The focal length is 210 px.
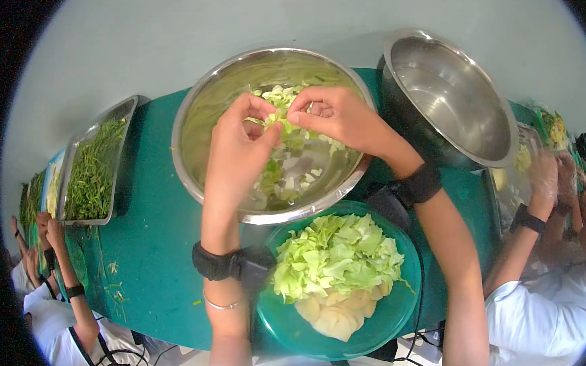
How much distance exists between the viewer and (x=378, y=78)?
0.953 ft

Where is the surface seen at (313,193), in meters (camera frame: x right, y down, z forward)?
(0.033, 0.016, 0.324)

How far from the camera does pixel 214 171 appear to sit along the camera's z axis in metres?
0.183

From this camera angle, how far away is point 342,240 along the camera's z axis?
26.4 cm

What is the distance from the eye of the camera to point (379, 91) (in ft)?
0.939

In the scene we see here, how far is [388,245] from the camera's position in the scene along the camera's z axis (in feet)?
0.843

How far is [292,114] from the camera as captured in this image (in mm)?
234

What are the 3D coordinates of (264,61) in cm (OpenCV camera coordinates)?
(-5.4, -21.3, 31.5)

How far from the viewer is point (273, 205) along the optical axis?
1.046 feet

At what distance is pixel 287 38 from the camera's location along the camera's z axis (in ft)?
1.270

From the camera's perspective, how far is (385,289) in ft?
0.911

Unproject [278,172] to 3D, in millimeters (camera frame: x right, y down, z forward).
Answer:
(-24, -16, 337)

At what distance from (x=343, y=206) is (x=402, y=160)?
0.105 meters
